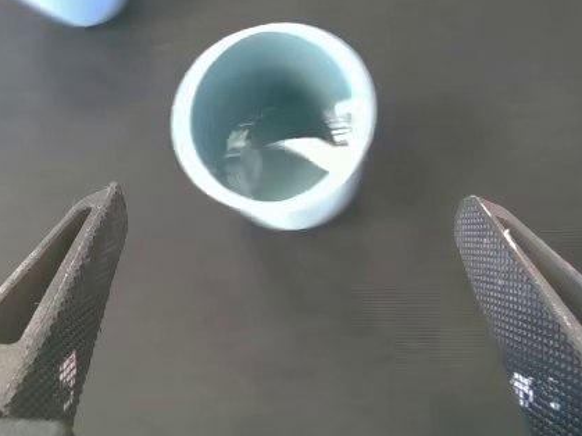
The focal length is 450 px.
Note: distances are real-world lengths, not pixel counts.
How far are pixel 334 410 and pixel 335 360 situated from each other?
27 mm

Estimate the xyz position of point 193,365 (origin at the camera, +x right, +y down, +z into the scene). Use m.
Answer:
(-0.057, 0.086, 0.258)

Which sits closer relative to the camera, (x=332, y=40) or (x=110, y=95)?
(x=332, y=40)

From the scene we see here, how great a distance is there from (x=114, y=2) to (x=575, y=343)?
30.7cm

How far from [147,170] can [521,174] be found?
0.708ft

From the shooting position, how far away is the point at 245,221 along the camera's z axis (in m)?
0.27

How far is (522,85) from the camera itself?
26.1 cm

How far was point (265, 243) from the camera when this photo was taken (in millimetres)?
264

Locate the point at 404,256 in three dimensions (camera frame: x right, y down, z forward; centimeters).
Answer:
(6.3, 2.1, 25.5)

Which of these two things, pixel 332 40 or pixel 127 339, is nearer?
pixel 332 40

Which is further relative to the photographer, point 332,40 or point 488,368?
point 488,368

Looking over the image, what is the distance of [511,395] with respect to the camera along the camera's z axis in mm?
241

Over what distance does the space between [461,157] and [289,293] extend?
0.12 m

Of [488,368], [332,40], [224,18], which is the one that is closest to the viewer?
[332,40]

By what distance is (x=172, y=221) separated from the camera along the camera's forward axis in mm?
271

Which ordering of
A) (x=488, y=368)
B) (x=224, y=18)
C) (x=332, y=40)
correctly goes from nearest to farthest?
(x=332, y=40)
(x=488, y=368)
(x=224, y=18)

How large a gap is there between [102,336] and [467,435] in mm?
213

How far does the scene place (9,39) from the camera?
0.30 metres

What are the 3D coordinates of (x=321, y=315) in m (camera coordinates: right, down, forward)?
(0.017, 0.055, 0.255)

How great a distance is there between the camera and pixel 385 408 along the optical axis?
0.24 meters

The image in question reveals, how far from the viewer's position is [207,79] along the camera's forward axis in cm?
18.1

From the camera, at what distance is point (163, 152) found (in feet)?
0.91

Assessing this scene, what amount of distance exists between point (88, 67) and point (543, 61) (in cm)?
27.7
